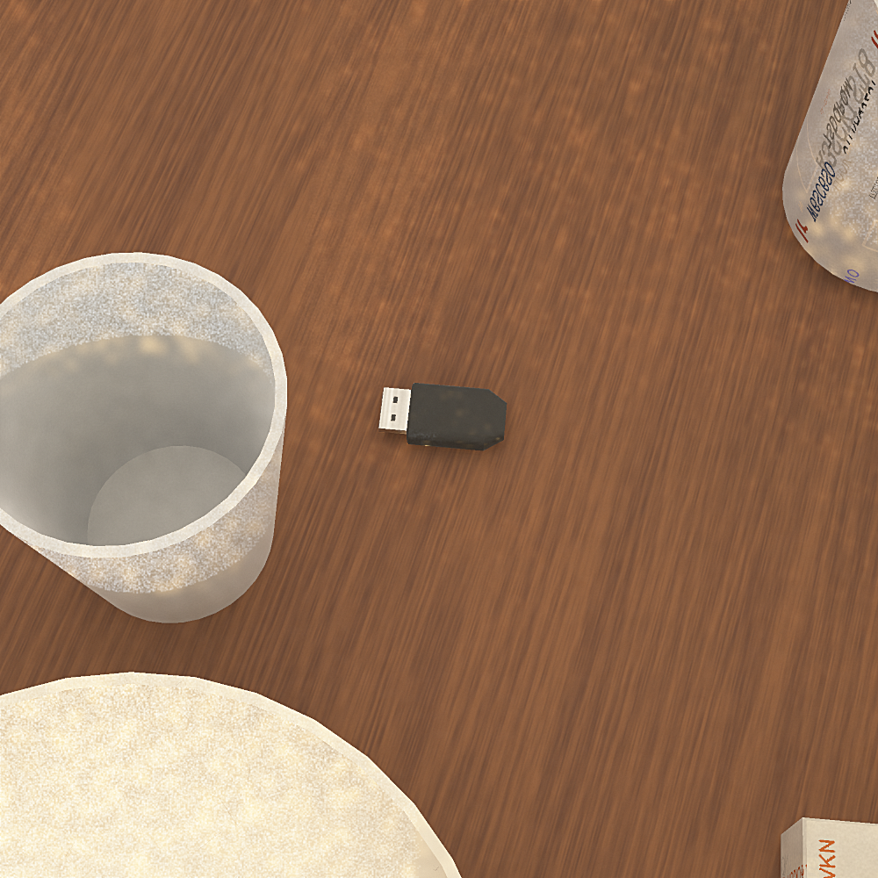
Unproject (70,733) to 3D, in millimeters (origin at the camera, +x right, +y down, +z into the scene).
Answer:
(-96, 76, 388)

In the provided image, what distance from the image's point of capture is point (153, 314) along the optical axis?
0.404 m

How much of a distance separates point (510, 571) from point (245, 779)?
103 mm

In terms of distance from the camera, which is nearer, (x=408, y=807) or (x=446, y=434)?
(x=408, y=807)

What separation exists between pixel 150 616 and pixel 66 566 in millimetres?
61

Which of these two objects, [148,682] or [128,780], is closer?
[148,682]

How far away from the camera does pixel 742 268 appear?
19.36 inches

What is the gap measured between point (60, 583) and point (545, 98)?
0.232 m

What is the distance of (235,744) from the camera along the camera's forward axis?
0.390 m

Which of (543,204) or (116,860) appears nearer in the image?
(116,860)

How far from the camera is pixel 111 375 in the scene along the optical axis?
424mm

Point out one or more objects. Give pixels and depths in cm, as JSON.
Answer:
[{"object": "plug", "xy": [444, 415], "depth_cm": 46.0}]

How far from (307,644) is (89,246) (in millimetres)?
156

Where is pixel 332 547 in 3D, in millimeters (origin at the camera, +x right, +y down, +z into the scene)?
(-32, 33, 452)

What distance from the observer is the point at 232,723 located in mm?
384

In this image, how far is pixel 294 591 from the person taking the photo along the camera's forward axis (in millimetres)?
446

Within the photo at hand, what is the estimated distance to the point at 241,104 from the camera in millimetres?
518

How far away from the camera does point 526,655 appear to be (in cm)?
43.8
